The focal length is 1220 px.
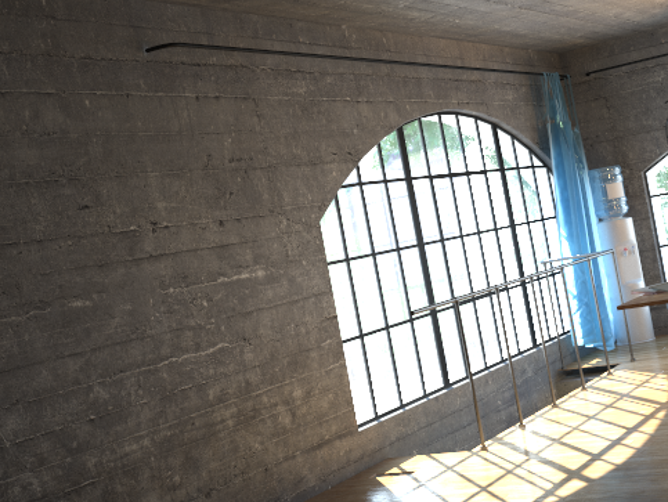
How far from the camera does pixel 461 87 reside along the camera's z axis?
28.1ft

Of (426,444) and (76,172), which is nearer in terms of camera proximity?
(76,172)

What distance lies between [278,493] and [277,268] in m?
1.13

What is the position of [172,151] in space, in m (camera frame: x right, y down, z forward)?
(-0.75, -0.46, 5.69)

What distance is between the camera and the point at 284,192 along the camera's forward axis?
6.44 metres

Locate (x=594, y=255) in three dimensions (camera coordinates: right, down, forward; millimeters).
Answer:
(1840, 29, 8578)

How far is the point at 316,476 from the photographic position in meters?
6.28

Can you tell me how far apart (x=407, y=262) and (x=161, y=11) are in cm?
2861

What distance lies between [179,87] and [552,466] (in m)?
2.54

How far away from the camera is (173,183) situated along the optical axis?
5666mm

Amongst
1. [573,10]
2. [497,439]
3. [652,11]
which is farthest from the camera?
[652,11]

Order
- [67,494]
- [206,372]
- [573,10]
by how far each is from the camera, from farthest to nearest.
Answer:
[573,10] → [206,372] → [67,494]

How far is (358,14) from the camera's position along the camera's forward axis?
22.9 ft

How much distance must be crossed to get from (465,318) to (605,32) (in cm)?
2328

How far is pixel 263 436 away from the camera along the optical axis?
19.5 ft

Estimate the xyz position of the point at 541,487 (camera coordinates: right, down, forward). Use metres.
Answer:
(0.93, 1.06, 5.45)

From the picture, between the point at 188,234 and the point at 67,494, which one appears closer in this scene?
the point at 67,494

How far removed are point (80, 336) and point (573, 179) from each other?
547cm

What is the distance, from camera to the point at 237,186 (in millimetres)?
6089

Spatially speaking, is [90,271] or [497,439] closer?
[90,271]

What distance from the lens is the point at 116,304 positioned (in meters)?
5.22

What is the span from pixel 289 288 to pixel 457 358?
90.8 ft

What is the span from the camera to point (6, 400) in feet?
15.2
